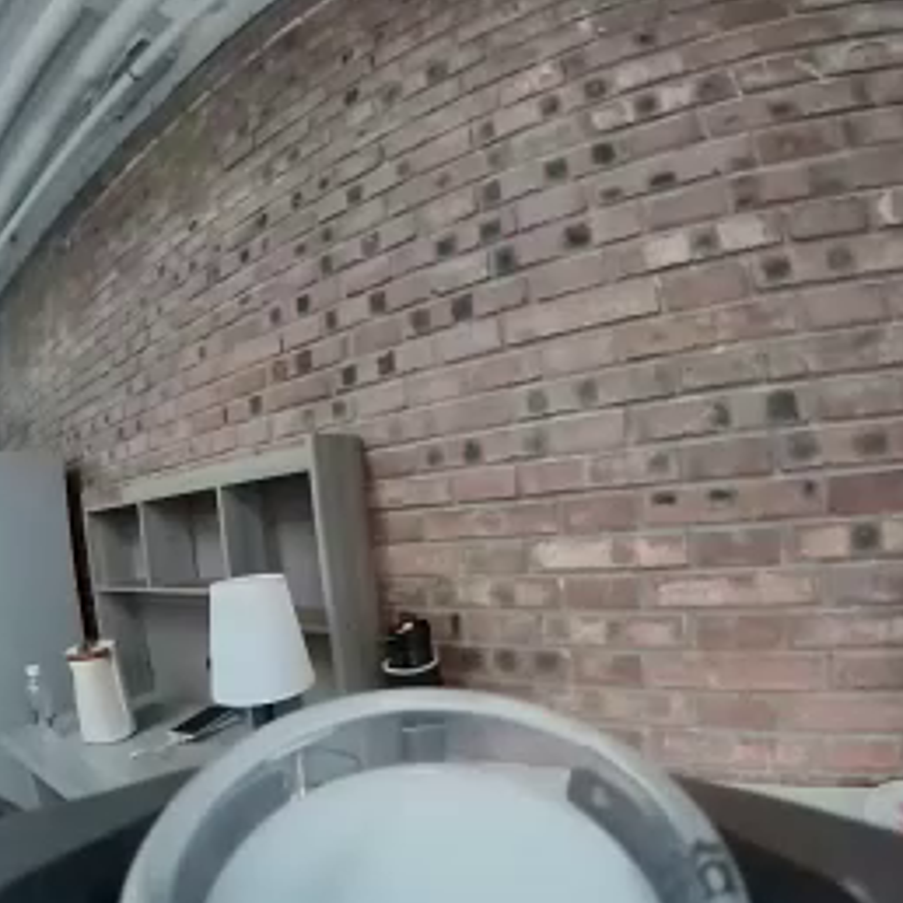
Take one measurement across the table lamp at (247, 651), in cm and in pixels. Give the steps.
True span ≈ 13.9 cm
Endpoints: (211, 651), (306, 651)
Span in the image = 306 - 211 = 95 px
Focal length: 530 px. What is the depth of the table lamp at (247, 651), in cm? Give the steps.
Distance = focal length × true span / span in the image = 530 × 13.9 / 95 = 77.5 cm
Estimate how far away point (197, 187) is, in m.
1.23
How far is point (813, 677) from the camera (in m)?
0.59
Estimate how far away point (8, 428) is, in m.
2.21
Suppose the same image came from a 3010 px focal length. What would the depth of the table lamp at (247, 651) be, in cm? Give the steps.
Distance = focal length × true span / span in the image = 3010 × 13.9 / 95 = 440.4 cm
